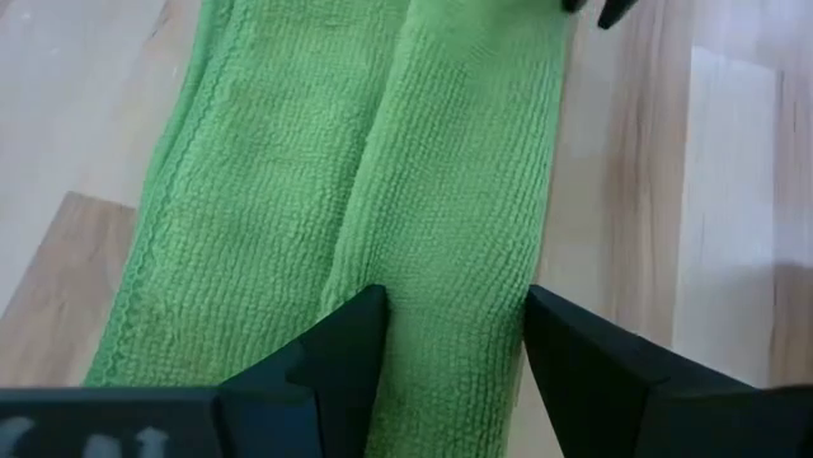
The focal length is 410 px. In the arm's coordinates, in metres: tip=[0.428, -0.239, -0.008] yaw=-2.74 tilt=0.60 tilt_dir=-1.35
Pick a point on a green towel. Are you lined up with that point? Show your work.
Green towel: at (348, 173)
Where the gripper would land if lowered vertically: (448, 304)
Offset right in the image ≈ -0.027 m
Offset up in the image ≈ 0.035 m
Image right, in the arm's axes = (cos(yaw), sin(yaw)) = (cos(-2.74), sin(-2.74)) = (-0.920, -0.391)
Image up, in the arm's axes = (-sin(yaw), cos(yaw)) = (0.391, -0.920)
Move = offset right · image right + offset up · image up = -0.027 · (-0.920, -0.391) + 0.035 · (0.391, -0.920) = (0.039, -0.022) m
New position = tip + move = (0.428, -0.239) + (0.039, -0.022) = (0.467, -0.261) m
Distance to move = √(0.039² + (-0.022)²) = 0.045 m
Lined up (within 0.02 m)? 0.045 ≥ 0.02, so no
